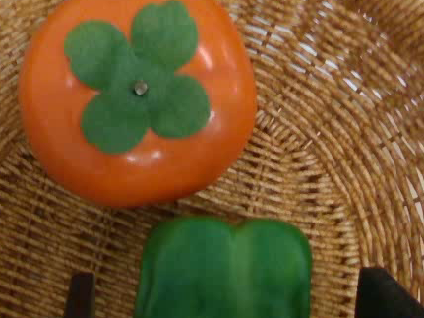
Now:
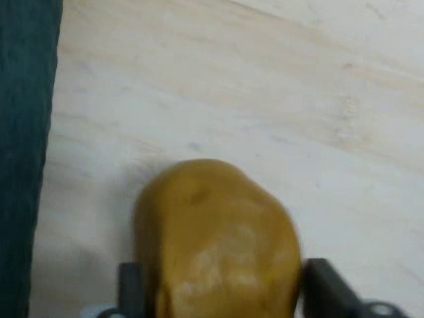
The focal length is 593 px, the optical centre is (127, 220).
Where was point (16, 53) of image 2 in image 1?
out of view
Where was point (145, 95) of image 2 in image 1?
out of view
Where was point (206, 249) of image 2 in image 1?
out of view
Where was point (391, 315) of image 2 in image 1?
out of view
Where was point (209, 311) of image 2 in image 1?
out of view
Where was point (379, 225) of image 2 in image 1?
out of view
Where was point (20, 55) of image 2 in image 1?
out of view
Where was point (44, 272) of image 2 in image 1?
out of view
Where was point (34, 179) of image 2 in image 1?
out of view
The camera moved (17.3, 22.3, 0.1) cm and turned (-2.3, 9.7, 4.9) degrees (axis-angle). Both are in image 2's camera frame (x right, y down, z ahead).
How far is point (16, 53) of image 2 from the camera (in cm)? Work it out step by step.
Match in image 1: out of view, so can't triangulate
Depth ≈ 21.8 cm
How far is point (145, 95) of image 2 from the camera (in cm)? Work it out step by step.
Match in image 1: out of view, so can't triangulate
Depth ≈ 25.1 cm
